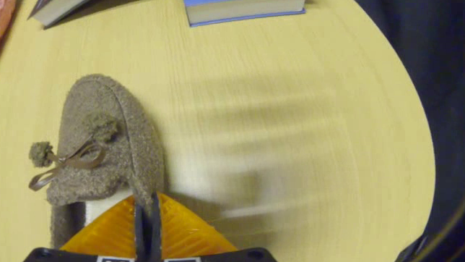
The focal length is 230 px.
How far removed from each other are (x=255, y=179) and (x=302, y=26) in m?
0.224

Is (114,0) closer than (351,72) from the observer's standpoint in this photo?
No

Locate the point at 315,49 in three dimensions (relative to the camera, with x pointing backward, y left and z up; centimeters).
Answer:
(-26.1, -11.0, 10.7)

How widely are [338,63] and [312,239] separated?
217 millimetres

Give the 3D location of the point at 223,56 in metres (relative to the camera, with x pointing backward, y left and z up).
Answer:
(-0.251, 0.007, 0.094)

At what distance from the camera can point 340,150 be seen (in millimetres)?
213

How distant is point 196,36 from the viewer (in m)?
0.261

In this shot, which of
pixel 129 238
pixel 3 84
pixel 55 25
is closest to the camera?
pixel 129 238

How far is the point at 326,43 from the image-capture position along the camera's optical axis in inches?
10.41

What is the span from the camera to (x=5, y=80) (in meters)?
0.230

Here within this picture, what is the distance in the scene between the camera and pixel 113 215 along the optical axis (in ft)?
0.358

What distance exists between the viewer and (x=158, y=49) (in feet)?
0.829

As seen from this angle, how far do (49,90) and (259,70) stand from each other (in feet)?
0.867

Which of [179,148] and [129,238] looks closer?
[129,238]

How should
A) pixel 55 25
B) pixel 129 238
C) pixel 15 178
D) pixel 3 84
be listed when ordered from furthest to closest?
pixel 55 25, pixel 3 84, pixel 15 178, pixel 129 238

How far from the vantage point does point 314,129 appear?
0.727ft

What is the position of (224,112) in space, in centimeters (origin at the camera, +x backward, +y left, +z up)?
(-22.7, 0.7, 2.1)

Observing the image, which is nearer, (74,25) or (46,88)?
(46,88)

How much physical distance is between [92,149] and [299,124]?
0.183 m

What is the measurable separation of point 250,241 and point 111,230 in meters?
0.129

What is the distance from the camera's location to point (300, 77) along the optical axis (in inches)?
9.60

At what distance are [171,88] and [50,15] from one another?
0.844 ft

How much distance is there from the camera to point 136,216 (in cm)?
11.2
